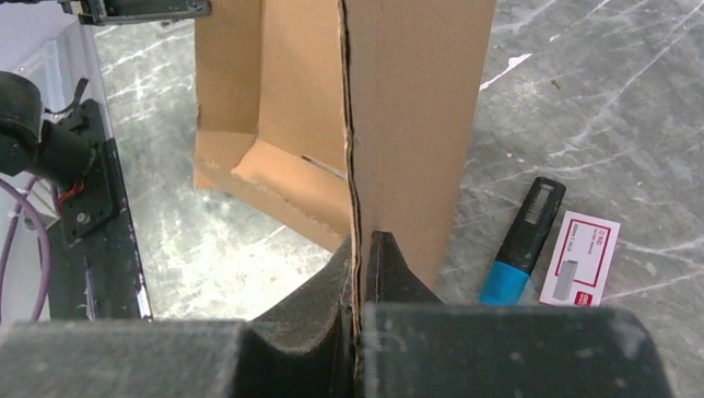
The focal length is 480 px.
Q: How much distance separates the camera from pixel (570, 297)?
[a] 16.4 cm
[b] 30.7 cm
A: [b]
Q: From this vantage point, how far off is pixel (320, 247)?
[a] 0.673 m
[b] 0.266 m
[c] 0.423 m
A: [c]
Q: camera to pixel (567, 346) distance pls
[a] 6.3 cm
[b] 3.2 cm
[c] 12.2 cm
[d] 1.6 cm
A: [b]
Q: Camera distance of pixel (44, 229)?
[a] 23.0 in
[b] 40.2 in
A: [a]
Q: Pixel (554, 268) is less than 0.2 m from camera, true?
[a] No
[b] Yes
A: [a]
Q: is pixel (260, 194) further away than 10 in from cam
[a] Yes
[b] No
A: [a]
